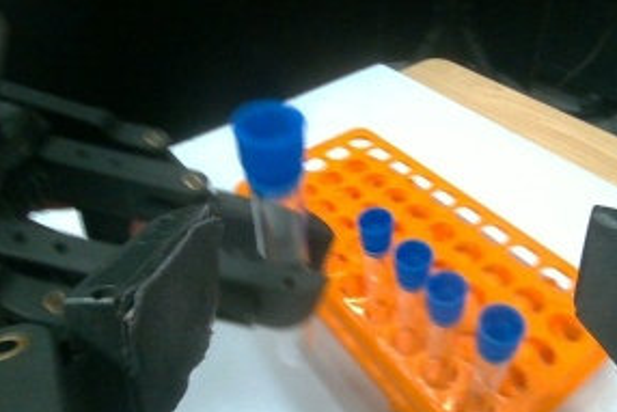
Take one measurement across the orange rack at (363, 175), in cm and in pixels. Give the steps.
Physical size ~ 12.5 cm
Edge pixels: (353, 357), (495, 216)
Apparent size = sqrt((495 - 353)**2 + (357 - 216)**2) = 200 px
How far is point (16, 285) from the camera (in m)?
0.109
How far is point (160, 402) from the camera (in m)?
0.074
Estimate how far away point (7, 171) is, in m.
0.124
